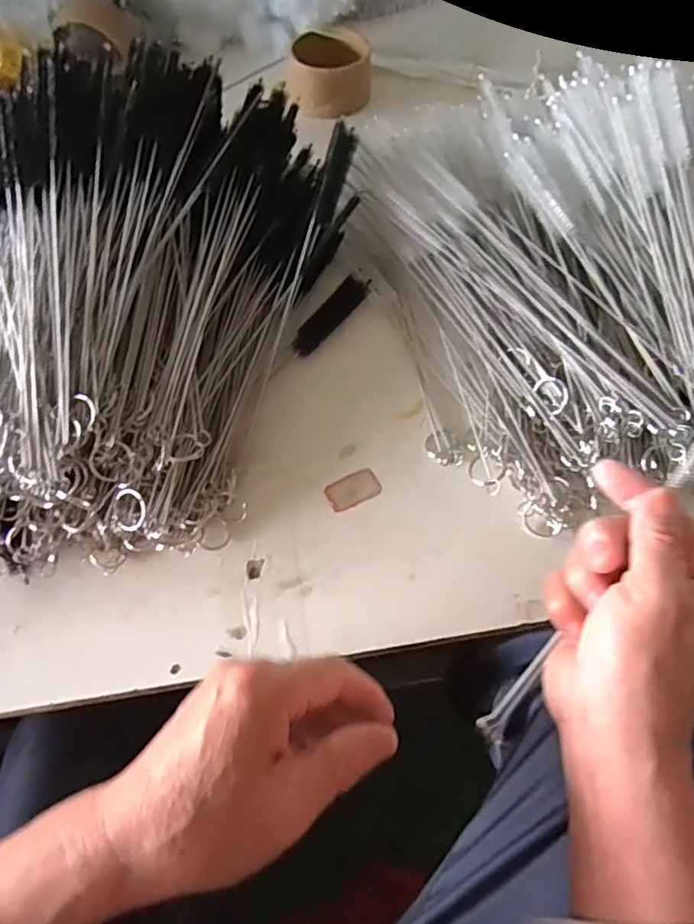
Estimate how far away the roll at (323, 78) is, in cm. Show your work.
Edge pixels: (328, 28), (328, 119)
True span: about 9.4 cm
Apparent span = 119 - 28 = 91 px
Focal length: about 600 px
Depth = focal length * true span / apparent span = 600 * 9.4 / 91 = 62.0 cm
